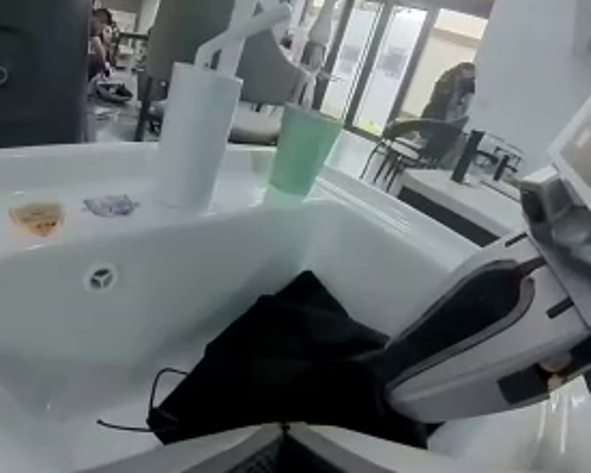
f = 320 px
[request] Can you tell how far point x=402, y=198 is from the camera? No need to be exact.
[reply] 81 centimeters
[request] What distance separates point x=11, y=80 from the camera? No need to be exact.
[reply] 32 centimeters
[request] What's the range from the camera to point x=87, y=102? No need to be exact.
[reply] 47 centimeters
[request] Pick the farther one: point x=340, y=276 or point x=433, y=54.
[reply] point x=433, y=54
[request] In three-dimensional space, how far apart are point x=506, y=282 and point x=402, y=198? No need to be exact.
[reply] 68 centimeters
[request] Find the depth of point x=224, y=82. No need to be exact.
[reply] 23 centimeters
[request] How far does point x=506, y=282 lie from the point of view of this shot? No need to be exact.
[reply] 16 centimeters
[request] How far from point x=224, y=82 is point x=340, y=276? No need to be exact.
[reply] 26 centimeters
